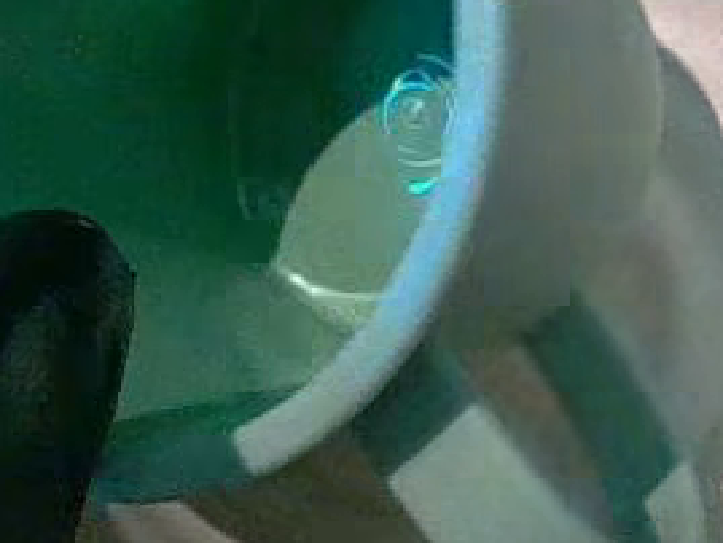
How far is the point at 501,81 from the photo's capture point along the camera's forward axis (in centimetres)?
8.6

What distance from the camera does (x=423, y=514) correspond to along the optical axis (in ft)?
0.348

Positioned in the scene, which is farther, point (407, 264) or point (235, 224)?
point (235, 224)

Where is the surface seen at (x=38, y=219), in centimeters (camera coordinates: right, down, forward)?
(-2.8, -0.5, 9.4)

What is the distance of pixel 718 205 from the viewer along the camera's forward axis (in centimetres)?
18.3

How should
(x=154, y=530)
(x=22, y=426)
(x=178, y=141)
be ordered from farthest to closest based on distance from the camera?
(x=178, y=141), (x=154, y=530), (x=22, y=426)

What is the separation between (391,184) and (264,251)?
0.071 feet

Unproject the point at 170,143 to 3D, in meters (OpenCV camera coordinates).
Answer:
(-0.028, -0.019, 0.159)

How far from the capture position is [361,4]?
15.7 centimetres

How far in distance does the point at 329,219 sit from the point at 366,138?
14mm

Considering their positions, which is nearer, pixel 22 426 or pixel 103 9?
pixel 22 426

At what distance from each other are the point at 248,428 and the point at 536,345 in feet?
0.285

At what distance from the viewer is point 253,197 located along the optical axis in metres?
0.166

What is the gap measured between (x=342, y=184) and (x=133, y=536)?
0.060 metres

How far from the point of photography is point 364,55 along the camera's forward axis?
15.9 cm

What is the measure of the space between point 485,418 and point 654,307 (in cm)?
7.8

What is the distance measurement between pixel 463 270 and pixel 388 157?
6.8cm

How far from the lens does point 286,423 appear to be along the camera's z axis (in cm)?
9.2

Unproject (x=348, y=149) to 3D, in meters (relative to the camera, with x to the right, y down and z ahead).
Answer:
(-0.002, -0.019, 0.164)

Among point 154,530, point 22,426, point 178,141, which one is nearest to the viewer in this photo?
point 22,426

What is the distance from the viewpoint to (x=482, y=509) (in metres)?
0.105

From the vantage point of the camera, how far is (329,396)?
9.1 centimetres

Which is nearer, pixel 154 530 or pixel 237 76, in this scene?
pixel 154 530
